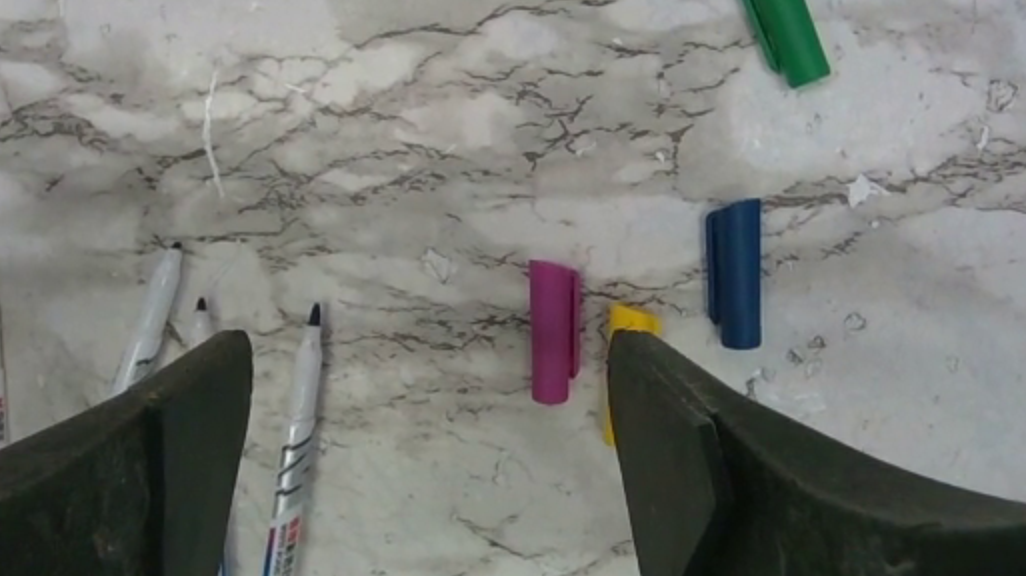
Query: Going straight to the purple cap at (553, 285) from the blue cap at (735, 275), does the wrist move toward the image's right or left side?
Result: left
Query: Taking error as where the robot ended minus where it should be, in image x increasing rightward: if it should be at the blue cap at (735, 275) but ended at the purple cap at (553, 285), is the error negative or positive?
Result: negative
